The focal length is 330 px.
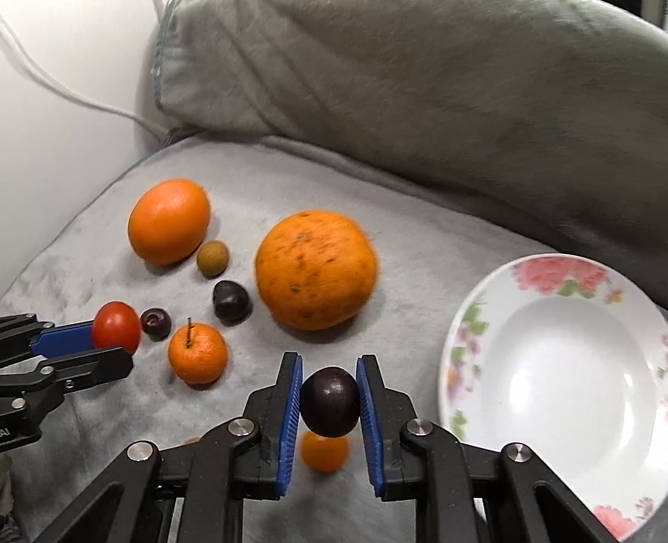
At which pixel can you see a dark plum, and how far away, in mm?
(329,401), 103 mm

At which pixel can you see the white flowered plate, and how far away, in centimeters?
[565, 387], 15.2 centimeters

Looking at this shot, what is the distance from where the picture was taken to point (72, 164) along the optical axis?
30.7cm

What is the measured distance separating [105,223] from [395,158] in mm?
316

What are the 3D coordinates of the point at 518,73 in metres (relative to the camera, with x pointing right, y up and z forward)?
(0.111, 0.119, 0.150)

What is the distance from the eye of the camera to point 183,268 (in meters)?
0.250

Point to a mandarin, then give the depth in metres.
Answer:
(196,352), 0.169 metres

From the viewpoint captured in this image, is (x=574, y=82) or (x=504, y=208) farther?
(x=504, y=208)

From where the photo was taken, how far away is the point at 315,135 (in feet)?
1.020

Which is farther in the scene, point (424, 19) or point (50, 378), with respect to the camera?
point (424, 19)

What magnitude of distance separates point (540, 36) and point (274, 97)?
0.253 meters

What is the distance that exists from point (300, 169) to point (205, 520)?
30.7 cm

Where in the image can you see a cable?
(31, 61)

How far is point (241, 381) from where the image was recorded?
0.183 meters

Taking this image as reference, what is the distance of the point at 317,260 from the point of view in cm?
17.0

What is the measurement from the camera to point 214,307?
0.204m

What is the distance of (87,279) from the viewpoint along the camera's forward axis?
0.252 m

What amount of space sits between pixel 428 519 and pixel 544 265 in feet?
0.589

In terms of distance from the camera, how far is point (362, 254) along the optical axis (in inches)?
6.98

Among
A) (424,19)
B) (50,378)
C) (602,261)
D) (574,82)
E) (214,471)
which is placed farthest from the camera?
(602,261)

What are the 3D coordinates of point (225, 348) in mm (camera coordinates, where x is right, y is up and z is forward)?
(-63, -45, 181)
